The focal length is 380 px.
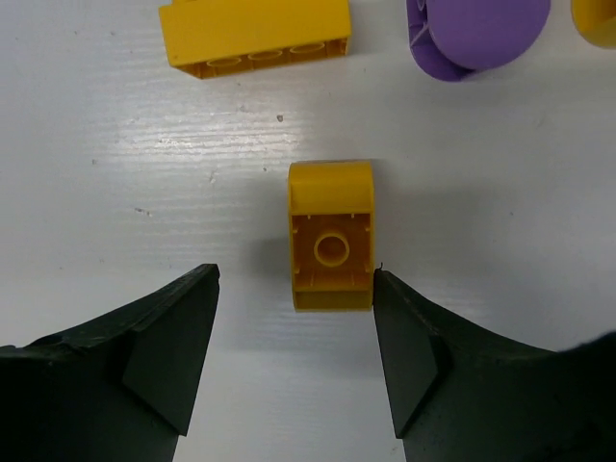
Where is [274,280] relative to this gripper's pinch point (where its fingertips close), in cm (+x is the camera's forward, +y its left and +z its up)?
(3.1, 1.0, -0.5)

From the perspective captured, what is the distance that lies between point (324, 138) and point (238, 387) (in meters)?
0.133

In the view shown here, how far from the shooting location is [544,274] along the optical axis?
0.565 feet

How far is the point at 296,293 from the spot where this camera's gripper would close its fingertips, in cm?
0.8

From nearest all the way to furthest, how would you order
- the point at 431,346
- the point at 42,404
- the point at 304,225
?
the point at 42,404 < the point at 431,346 < the point at 304,225

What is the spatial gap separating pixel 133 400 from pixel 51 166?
5.55 inches

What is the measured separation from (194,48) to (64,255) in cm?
12.3

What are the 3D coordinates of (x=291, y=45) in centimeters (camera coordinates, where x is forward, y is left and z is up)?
(12.7, 0.6, 6.4)

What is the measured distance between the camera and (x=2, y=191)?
0.584ft

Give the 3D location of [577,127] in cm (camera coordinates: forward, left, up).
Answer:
(15.6, -11.2, 4.5)

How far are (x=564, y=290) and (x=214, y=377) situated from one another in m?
0.176

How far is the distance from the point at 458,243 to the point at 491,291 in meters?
0.028

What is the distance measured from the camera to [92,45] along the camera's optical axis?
0.524 feet

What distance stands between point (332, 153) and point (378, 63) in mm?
41

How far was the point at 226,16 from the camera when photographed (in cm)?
12.6

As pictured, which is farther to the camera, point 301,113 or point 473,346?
point 301,113

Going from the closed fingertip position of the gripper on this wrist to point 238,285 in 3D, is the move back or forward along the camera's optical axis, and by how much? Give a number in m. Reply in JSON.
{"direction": "forward", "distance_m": 0.033}

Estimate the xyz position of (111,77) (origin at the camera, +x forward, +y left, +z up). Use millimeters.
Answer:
(162, 85, 68)

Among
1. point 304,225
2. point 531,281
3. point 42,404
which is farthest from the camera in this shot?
point 531,281

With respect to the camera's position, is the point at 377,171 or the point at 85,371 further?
the point at 377,171

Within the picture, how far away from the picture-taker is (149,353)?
0.088 meters

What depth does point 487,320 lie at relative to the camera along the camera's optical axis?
0.179m

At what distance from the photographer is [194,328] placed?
0.122m

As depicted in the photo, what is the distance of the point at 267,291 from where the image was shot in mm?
182

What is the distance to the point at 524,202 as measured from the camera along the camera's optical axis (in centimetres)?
16.5

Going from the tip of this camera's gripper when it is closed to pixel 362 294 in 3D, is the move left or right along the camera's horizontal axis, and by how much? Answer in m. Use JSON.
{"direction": "right", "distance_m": 0.028}

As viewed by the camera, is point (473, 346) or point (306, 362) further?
point (306, 362)
